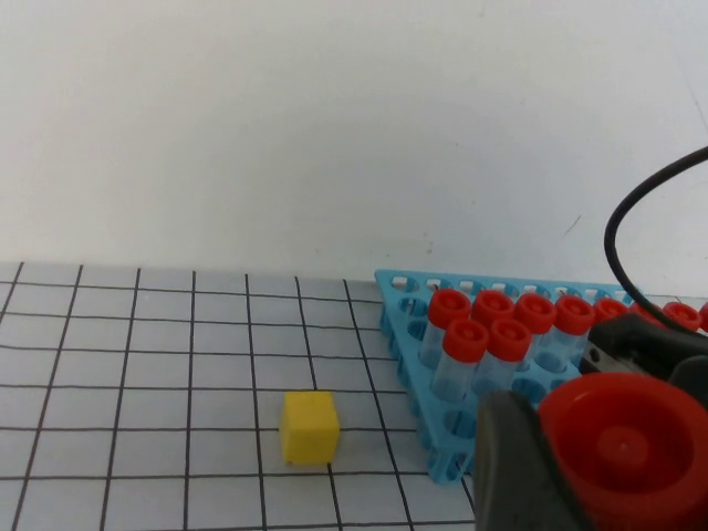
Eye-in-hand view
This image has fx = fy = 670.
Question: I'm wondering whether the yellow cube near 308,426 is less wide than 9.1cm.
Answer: Yes

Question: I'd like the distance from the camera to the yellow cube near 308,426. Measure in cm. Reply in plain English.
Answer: The yellow cube near 308,426 has a depth from the camera of 47.9cm.

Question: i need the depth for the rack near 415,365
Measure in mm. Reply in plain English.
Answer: The rack near 415,365 is at a depth of 538mm.

